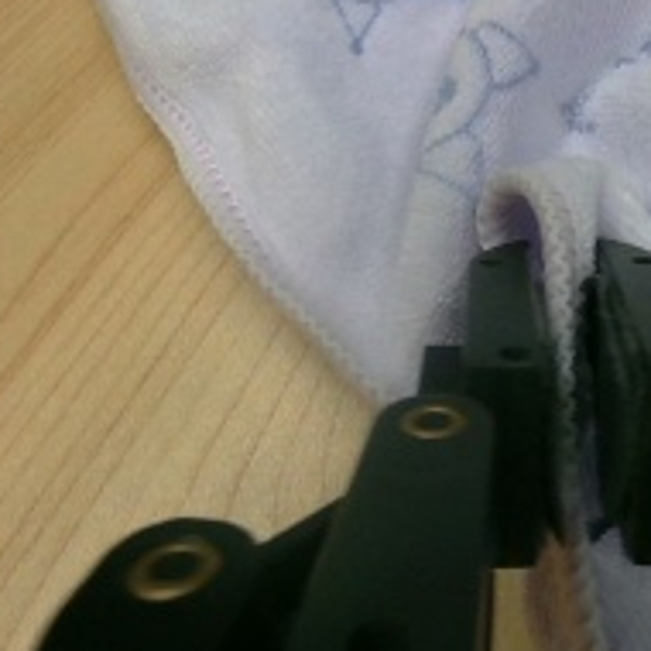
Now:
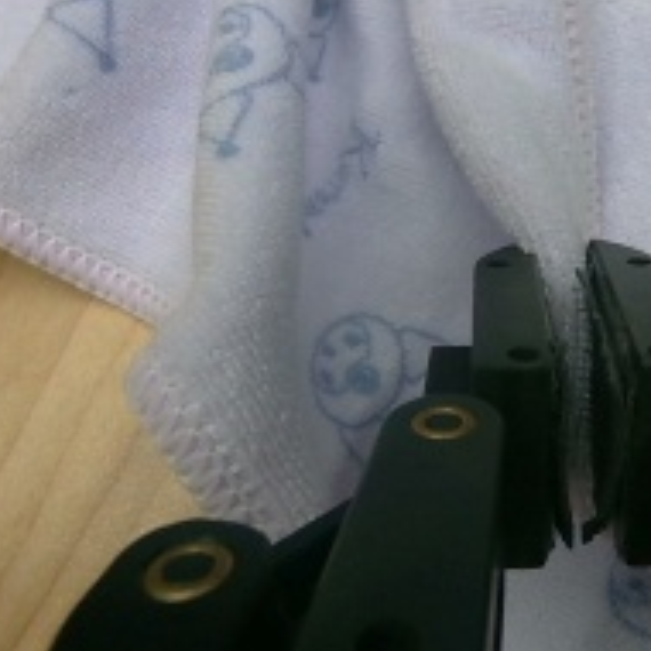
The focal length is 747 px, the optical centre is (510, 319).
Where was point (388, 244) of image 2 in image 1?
out of view
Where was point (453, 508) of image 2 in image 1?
on the gripper
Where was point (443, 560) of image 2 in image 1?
on the gripper
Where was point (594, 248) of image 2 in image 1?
moved
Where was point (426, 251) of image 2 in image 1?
out of view
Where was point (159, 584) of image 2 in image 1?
on the gripper
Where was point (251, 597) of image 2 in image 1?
on the gripper
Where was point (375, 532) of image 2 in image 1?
on the gripper
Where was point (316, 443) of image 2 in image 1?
out of view
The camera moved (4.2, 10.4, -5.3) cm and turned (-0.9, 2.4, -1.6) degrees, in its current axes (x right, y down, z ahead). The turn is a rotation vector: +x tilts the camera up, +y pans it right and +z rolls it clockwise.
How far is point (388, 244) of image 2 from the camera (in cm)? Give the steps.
In image 1: out of view, so can't triangulate
Depth ≈ 12.6 cm
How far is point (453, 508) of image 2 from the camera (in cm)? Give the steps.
In image 1: it moves with the camera, so can't triangulate
Depth ≈ 6.3 cm
